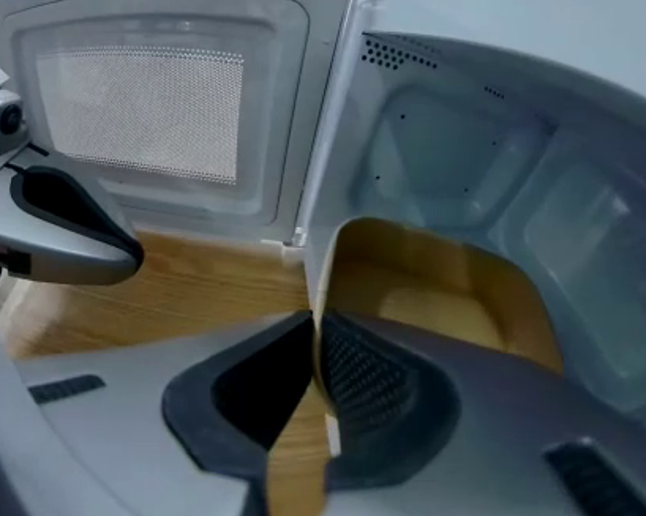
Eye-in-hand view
the point at (244, 149) z-depth (m):
0.168
depth order the point at (141, 21) vs the point at (150, 108) - farther:
point at (150, 108)
estimated depth of the point at (515, 130) (m):
0.173
the point at (179, 262) camera range (m):
0.221
distance from camera to the point at (128, 302) (m):
0.193
